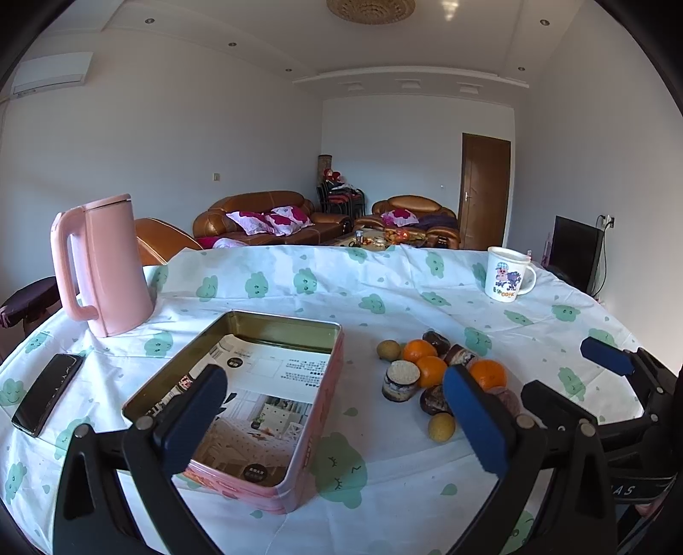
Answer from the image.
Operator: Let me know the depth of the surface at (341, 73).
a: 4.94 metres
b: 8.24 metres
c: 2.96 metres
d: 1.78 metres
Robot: c
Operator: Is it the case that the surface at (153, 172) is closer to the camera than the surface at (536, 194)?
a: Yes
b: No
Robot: a
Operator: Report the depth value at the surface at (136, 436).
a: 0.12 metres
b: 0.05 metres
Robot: b
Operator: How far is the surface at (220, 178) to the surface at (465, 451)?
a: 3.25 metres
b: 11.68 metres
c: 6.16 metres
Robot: a
